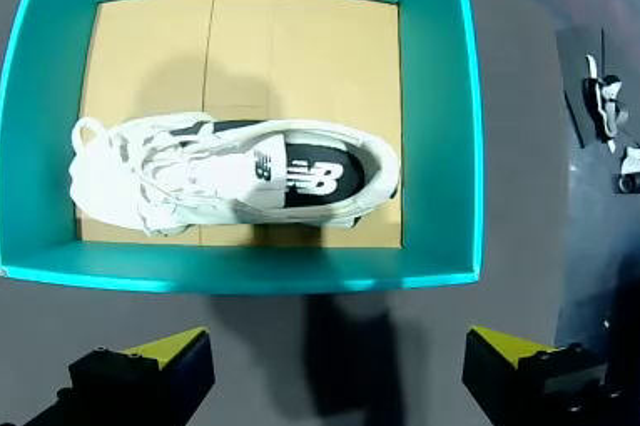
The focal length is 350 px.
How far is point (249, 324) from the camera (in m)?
0.35
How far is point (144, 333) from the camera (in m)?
0.33
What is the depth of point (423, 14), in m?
0.30
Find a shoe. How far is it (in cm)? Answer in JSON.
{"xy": [161, 174], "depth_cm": 24.6}
